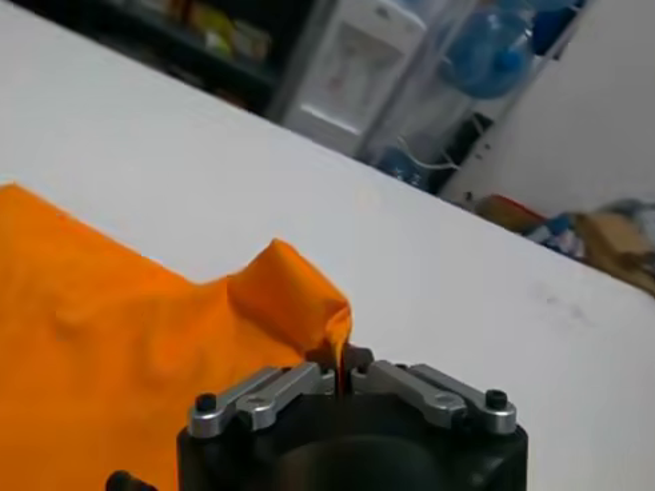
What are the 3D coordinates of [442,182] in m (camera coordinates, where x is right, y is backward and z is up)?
(0.477, -1.857, 0.263)

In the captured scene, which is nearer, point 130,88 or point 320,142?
point 130,88

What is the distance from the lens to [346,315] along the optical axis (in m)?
0.265

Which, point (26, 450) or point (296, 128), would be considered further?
point (296, 128)

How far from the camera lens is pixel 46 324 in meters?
0.270

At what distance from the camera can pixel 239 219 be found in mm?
431

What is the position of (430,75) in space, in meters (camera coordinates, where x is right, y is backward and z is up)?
(0.425, -1.848, 0.704)

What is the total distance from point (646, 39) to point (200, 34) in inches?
67.59

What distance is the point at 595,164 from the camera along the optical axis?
82.72 inches

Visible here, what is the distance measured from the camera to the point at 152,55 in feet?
5.500

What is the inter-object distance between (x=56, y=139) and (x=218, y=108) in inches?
8.72

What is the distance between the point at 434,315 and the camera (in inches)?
18.52

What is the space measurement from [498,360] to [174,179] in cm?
38.1

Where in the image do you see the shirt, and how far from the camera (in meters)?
[59, 360], 0.265 meters

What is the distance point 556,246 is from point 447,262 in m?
1.701

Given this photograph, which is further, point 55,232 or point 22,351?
point 55,232

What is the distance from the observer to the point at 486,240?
0.664 metres

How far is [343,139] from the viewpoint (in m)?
1.646
